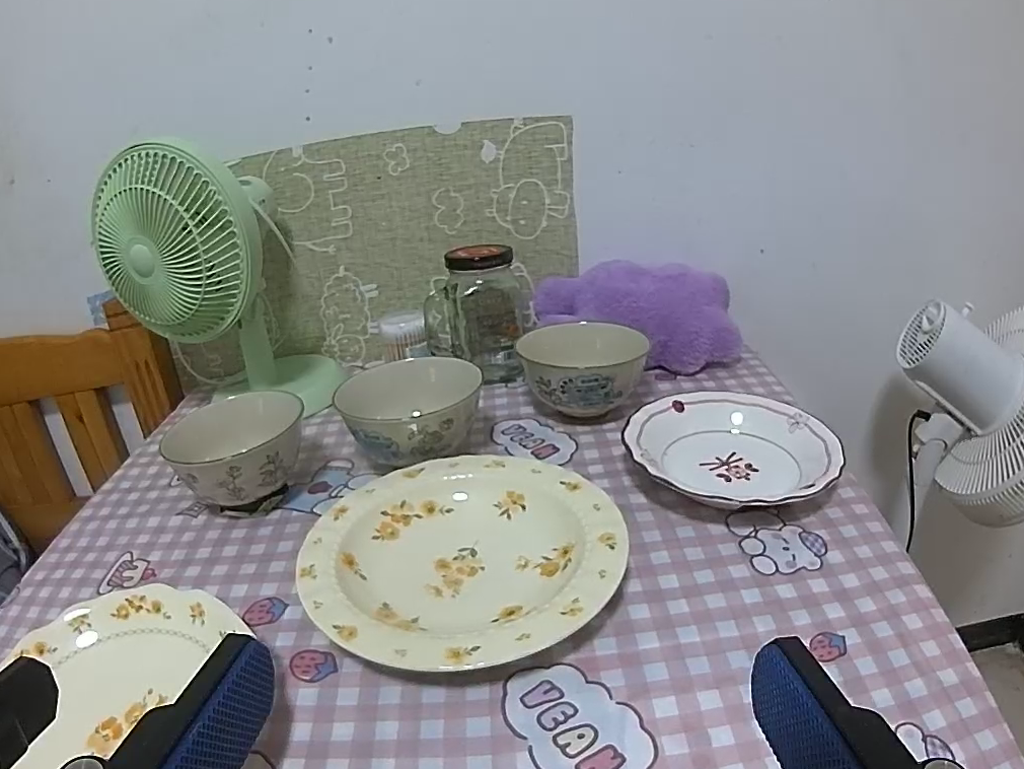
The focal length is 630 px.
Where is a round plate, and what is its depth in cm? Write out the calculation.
Pixel: (462, 563)
Edge pixels: (298, 563), (626, 563)
Size in the image = 626 - 298 = 328 px
Real size ≈ 20.2 cm
Distance from the camera = focal length · real size / size in the image = 630 · 20.2 / 328 = 38.8 cm
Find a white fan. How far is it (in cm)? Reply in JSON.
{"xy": [1020, 390], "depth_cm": 53.5}
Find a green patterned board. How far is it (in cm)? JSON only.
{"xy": [372, 211], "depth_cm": 68.2}
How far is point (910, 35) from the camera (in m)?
0.52
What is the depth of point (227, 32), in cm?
55.6
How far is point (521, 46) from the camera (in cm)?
57.8
